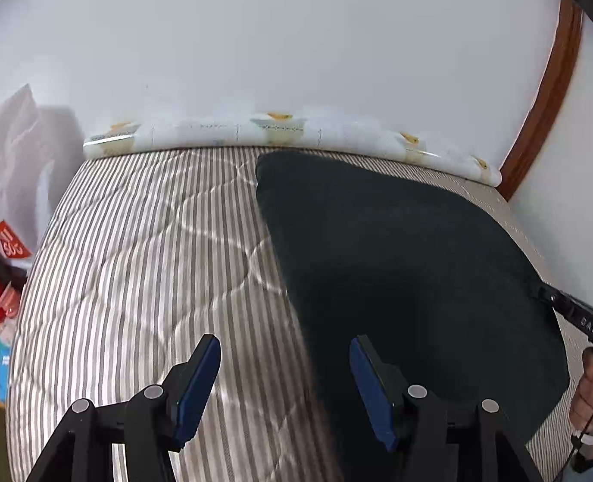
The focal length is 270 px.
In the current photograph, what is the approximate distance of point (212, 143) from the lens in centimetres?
34.8

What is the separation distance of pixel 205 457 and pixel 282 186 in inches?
9.27

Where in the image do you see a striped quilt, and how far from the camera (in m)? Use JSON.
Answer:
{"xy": [138, 274], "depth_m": 0.203}

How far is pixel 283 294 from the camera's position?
22.1cm

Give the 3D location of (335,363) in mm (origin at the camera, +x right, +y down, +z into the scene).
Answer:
(20, 62, 122)

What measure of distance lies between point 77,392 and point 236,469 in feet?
0.438

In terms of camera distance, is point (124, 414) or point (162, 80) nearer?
point (124, 414)

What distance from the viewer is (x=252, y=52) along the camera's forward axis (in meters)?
0.307

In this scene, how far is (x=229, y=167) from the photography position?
1.087 feet

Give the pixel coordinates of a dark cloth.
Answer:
(397, 266)

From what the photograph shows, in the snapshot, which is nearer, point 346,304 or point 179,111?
point 346,304

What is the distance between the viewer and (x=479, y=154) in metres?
0.519

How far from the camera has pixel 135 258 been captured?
0.212m

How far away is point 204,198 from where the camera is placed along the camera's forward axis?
284 millimetres

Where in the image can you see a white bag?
(9, 144)

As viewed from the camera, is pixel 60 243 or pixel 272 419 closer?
pixel 272 419

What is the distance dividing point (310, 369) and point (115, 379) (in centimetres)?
15.0

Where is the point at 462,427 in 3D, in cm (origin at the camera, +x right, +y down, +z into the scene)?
(5.0, 5.2, 5.0)

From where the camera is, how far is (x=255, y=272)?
0.231m

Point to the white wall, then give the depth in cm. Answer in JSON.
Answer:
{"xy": [289, 37], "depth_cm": 30.0}

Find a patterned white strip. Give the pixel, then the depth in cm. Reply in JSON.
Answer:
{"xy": [281, 129], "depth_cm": 36.3}

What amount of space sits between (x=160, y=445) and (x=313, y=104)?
444 mm
